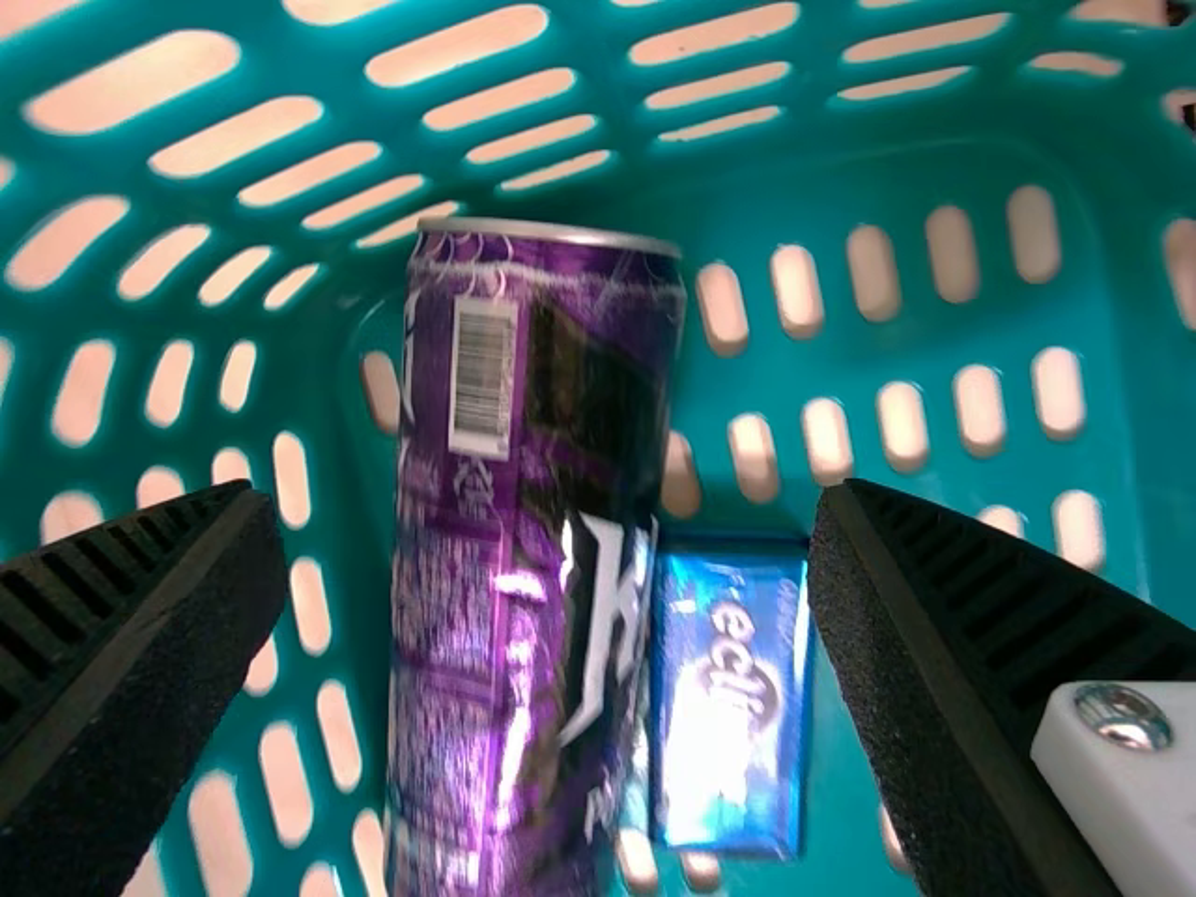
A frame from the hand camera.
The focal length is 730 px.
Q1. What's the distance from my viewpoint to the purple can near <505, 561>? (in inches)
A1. 5.3 inches from the camera.

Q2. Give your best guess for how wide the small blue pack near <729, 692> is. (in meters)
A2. It measures about 0.036 meters.

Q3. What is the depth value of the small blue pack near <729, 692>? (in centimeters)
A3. Somewhere near 16.8 centimeters.

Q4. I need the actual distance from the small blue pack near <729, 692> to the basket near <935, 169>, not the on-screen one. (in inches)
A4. The distance is about 5.0 inches.

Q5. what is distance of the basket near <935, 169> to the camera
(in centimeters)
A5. Estimated at 16.3 centimeters.

